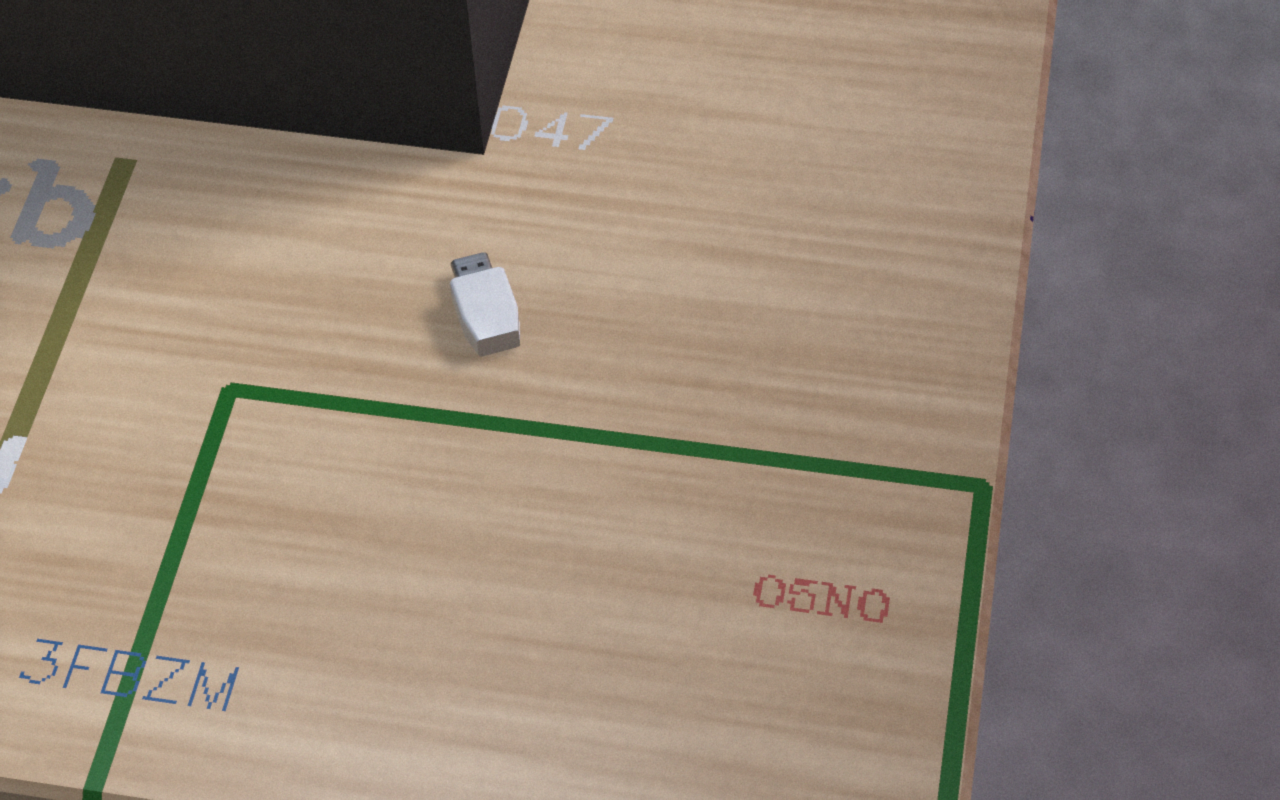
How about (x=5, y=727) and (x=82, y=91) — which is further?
(x=82, y=91)

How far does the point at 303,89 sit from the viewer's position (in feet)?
1.790

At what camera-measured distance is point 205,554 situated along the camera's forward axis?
0.491 meters

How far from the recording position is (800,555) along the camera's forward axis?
0.487 meters

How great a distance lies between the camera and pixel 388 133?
55.2 centimetres

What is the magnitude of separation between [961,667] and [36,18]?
0.245m

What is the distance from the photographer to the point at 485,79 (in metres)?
0.543

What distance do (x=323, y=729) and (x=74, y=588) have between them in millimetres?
61

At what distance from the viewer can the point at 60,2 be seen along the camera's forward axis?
537mm

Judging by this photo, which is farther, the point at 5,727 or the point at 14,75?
the point at 14,75

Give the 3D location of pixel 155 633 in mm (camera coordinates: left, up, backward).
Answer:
(94, -45, -480)

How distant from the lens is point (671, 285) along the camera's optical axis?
52.8cm

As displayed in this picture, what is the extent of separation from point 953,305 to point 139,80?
0.187m

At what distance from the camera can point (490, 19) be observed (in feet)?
1.772

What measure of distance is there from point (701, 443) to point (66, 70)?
171 millimetres

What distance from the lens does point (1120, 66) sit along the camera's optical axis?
1.643 m

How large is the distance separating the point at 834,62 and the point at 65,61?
0.566ft

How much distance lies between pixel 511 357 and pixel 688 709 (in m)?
0.092

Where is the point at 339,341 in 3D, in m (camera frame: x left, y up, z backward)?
(0.063, 0.012, -0.522)

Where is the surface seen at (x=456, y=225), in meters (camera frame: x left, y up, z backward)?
(0.040, 0.038, -0.540)
